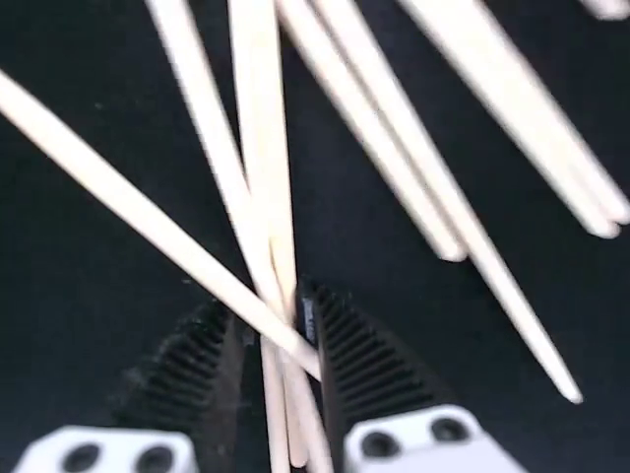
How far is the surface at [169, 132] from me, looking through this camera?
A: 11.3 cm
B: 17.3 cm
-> A
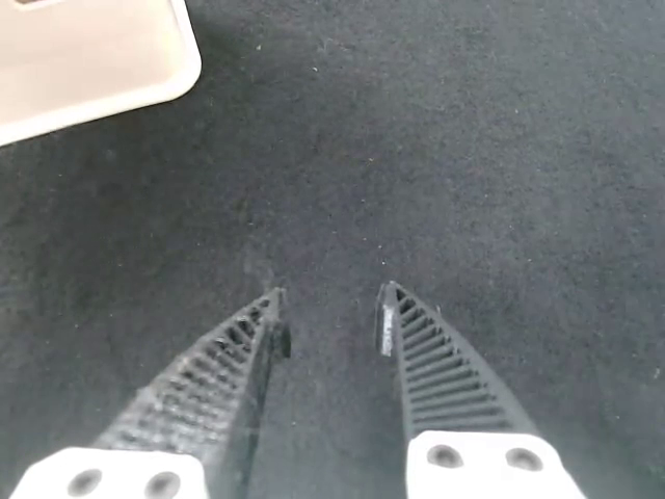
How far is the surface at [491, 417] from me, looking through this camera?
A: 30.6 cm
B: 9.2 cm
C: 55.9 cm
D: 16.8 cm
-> B
